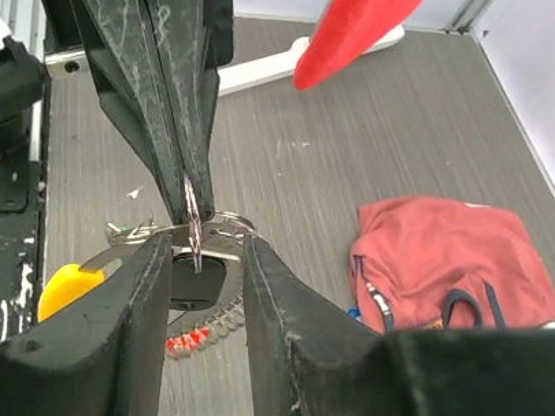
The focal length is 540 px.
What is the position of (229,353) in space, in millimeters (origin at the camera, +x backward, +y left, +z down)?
(-561, 51, 150)

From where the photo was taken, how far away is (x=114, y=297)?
9.6 cm

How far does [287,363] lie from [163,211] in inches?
22.22

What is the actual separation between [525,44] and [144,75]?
2.860 feet

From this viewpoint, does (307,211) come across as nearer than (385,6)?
No

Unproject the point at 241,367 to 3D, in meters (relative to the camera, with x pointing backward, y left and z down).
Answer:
(-0.557, 0.038, 0.163)

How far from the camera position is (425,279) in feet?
2.101

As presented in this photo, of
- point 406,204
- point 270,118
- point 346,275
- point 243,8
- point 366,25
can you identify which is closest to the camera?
point 366,25

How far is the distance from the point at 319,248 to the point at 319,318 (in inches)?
22.41

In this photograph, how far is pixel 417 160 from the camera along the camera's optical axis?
0.778m

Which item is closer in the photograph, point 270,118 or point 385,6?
point 385,6

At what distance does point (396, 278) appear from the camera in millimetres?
628

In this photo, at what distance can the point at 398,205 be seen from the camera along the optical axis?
27.35 inches

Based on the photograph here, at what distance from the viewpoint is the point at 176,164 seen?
16.9cm

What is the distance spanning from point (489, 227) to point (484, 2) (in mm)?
459

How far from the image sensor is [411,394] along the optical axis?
35mm

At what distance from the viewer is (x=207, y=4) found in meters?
0.192

